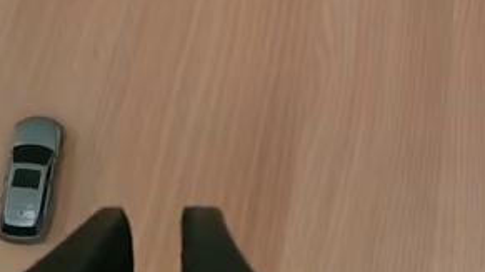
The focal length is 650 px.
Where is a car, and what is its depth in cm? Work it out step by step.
Pixel: (39, 134)
Endpoints: (21, 241), (39, 117)
Size in the image = sqrt((39 - 21)**2 + (241 - 117)**2) = 125 px
Physical size ~ 6.6 cm
Distance = focal length * physical size / size in the image = 650 * 6.6 / 125 = 34.3 cm
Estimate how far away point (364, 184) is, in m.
0.371
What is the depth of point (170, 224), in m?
0.356
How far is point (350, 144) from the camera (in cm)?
37.8
